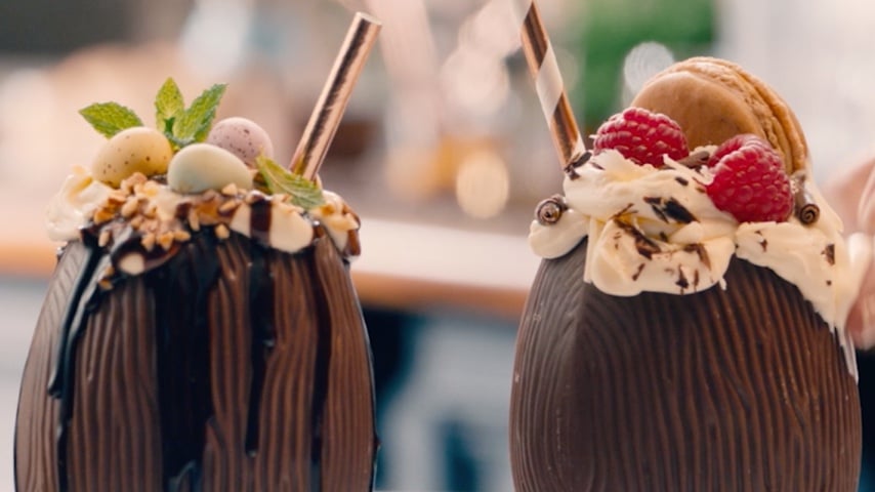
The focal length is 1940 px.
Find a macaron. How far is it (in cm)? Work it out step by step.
Position in the image: (724, 108)
Edge pixels: (651, 79), (804, 138)
Size in the image = √((804 - 651)² + (138 - 79)²) = 164 px
Real size ≈ 4.4 cm
Distance from the camera = focal length · real size / size in the image = 1940 · 4.4 / 164 = 52.0 cm
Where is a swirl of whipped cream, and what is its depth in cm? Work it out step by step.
Position in the image: (685, 237)
Edge pixels: (535, 221), (848, 268)
Size in the image = √((848 - 535)² + (268 - 221)²) = 317 px
Real size ≈ 8.1 cm
Distance from the camera = focal length · real size / size in the image = 1940 · 8.1 / 317 = 49.6 cm
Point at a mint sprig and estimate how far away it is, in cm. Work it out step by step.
Position in the image: (164, 115)
Edge pixels: (86, 119), (215, 112)
Size in the image = √((215 - 86)² + (119 - 112)²) = 129 px
Real size ≈ 3.5 cm
Distance from the camera = focal length · real size / size in the image = 1940 · 3.5 / 129 = 52.6 cm
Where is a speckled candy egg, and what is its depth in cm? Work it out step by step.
Position in the image: (206, 169)
Edge pixels: (168, 168), (251, 171)
Size in the image = √((251 - 168)² + (171 - 168)²) = 83 px
Real size ≈ 2.1 cm
Distance from the camera = focal length · real size / size in the image = 1940 · 2.1 / 83 = 49.1 cm
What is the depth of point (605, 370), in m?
0.50
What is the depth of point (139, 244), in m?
0.49
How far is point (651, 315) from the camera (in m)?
0.49
